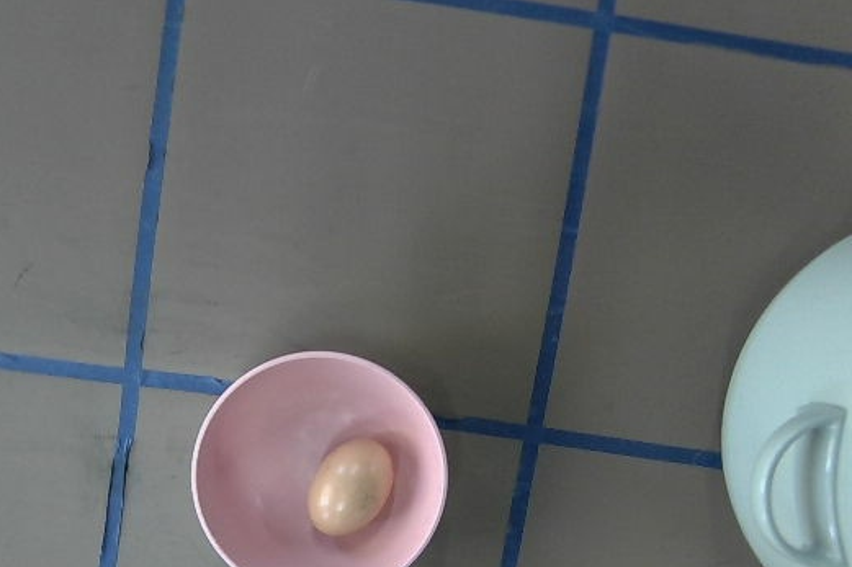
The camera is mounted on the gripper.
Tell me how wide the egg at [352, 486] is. The egg at [352, 486]: about 4.2 centimetres.
